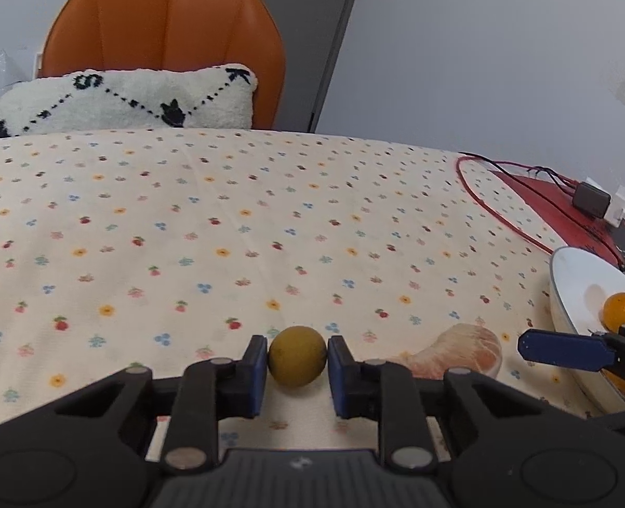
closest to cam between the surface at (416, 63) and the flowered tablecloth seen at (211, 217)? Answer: flowered tablecloth seen at (211, 217)
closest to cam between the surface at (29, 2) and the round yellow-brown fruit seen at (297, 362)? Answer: round yellow-brown fruit seen at (297, 362)
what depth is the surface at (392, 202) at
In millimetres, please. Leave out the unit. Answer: 341
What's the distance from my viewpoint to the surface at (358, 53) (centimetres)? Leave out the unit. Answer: 155.9
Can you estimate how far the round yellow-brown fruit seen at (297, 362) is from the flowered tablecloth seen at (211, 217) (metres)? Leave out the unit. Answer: 0.141
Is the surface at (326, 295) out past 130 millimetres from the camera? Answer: yep
